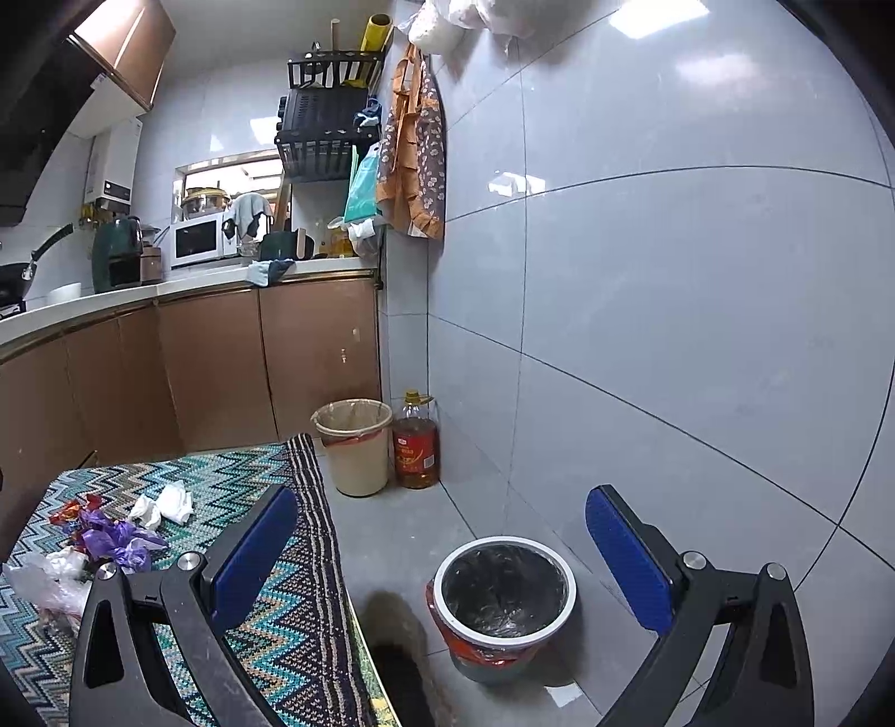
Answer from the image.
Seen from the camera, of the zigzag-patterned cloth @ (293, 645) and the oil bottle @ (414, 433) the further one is the oil bottle.
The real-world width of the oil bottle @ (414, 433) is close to 15.2 cm.
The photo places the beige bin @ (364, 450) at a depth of 107.5 cm.
